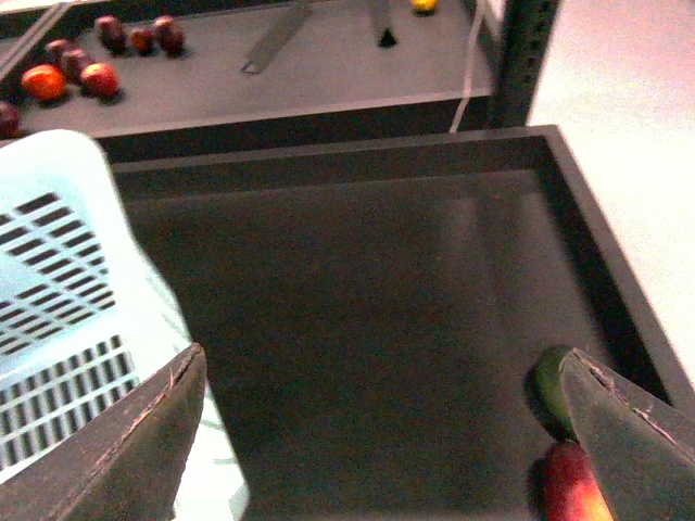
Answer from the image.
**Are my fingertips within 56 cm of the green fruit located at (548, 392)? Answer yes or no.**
yes

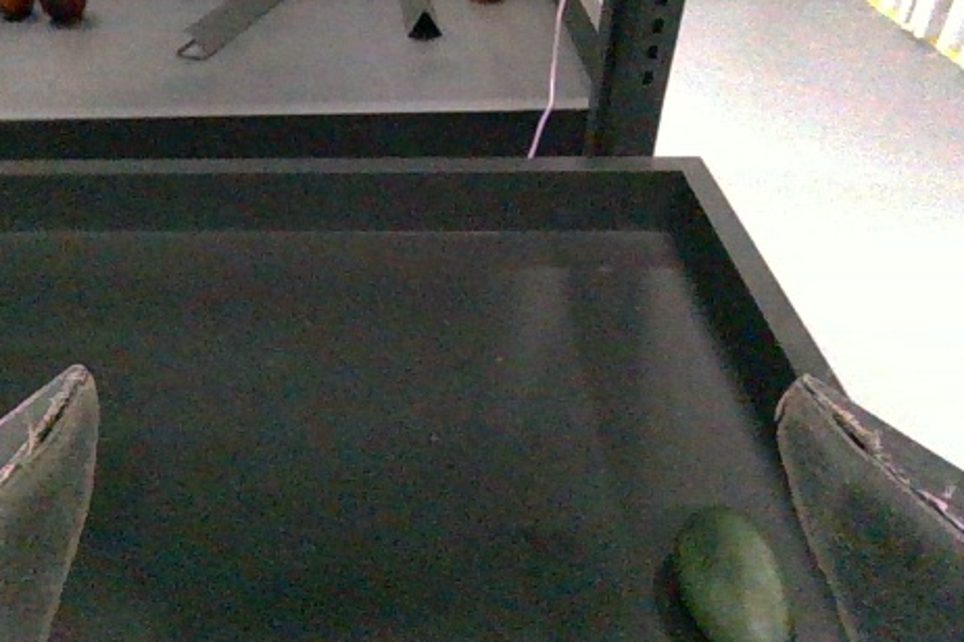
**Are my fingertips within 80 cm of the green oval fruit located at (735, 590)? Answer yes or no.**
yes

